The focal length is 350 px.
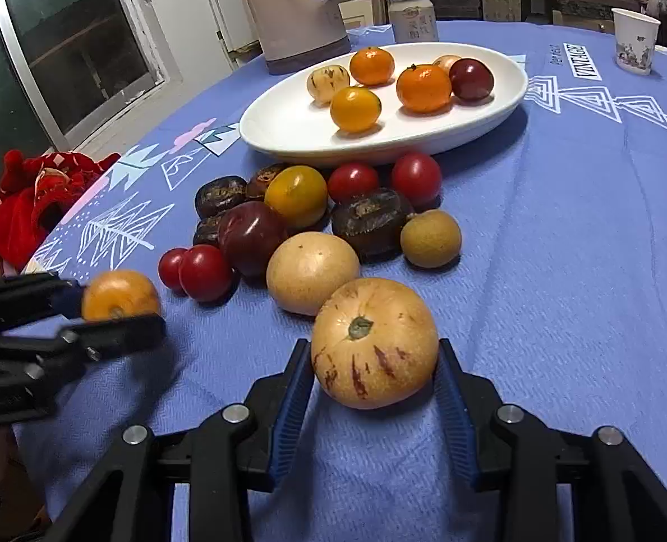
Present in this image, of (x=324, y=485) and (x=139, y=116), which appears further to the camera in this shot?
(x=139, y=116)

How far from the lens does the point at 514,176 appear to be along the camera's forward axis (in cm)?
19.3

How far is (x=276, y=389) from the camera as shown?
0.093 meters

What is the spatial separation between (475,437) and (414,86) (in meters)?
0.255

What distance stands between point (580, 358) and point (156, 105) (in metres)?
1.590

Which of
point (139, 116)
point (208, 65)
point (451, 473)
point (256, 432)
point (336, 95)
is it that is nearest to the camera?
point (256, 432)

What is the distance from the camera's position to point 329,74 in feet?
0.958

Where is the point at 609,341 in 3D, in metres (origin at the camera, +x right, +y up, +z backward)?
(0.115, -0.031, -0.109)

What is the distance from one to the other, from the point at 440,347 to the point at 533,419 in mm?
45

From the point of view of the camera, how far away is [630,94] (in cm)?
22.6

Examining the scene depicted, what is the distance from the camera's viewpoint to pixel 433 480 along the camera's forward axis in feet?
0.334

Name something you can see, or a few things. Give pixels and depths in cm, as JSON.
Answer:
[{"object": "orange fruit", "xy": [120, 295], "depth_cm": 14.2}]

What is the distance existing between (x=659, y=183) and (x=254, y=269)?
268mm

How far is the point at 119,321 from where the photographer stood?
0.431 ft

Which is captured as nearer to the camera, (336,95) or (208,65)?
(336,95)

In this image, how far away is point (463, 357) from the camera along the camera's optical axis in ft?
0.428

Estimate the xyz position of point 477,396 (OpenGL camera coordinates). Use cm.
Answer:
(3.8, -3.5, -8.4)

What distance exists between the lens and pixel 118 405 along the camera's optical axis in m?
0.162
